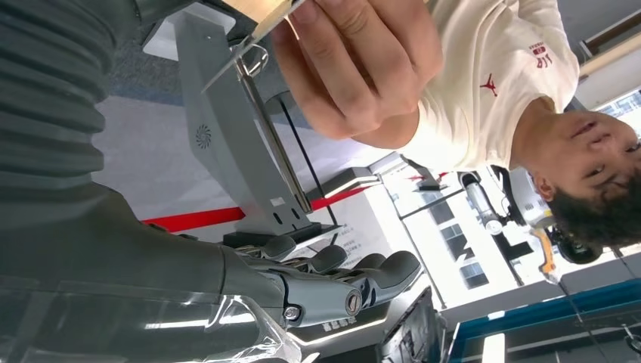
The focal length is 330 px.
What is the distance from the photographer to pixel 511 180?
1.635 m

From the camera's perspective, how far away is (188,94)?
1.262 m

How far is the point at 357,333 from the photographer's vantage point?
495.2cm

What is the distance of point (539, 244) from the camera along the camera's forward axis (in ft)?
5.257

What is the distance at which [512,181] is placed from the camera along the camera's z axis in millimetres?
1629

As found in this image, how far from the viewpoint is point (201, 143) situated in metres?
1.232
